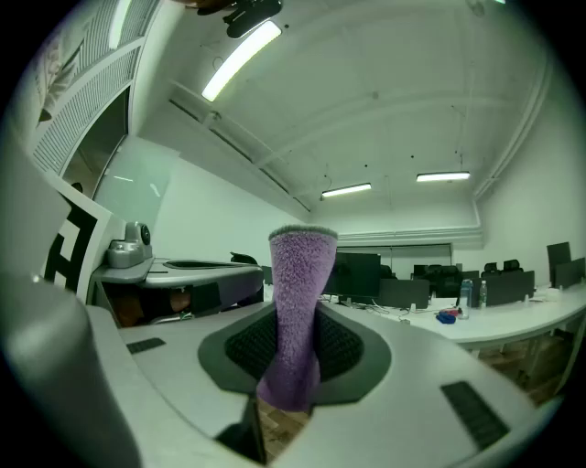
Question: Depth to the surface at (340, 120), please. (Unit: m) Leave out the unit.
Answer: 1.88

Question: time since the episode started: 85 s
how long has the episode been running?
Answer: 85 seconds

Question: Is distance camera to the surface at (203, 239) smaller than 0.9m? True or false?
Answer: false

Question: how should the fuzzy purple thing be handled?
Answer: hold it gently but firmly around the middle, since it looks soft and could squash or slip.

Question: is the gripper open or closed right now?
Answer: looks closed on something

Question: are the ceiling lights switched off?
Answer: no, they're on

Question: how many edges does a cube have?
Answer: a cube has 12 edges.

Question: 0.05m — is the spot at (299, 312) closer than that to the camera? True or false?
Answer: false

